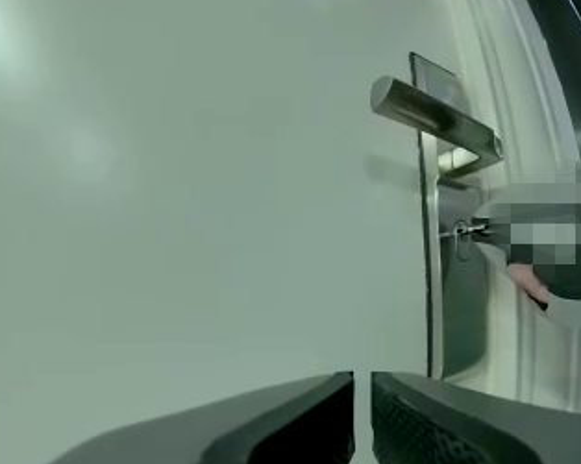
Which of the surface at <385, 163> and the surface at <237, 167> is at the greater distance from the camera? the surface at <385, 163>
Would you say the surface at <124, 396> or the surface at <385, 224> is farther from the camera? the surface at <385, 224>
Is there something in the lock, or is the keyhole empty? There is a key in the lock, with something hanging from it.
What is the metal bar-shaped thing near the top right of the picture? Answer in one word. Handle
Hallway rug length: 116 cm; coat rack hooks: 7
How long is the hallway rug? 116 cm
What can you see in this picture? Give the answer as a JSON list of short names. ["door", "door handle", "metal lock plate", "key", "door frame", "gripper fingers"]
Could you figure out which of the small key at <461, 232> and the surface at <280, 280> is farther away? the small key at <461, 232>
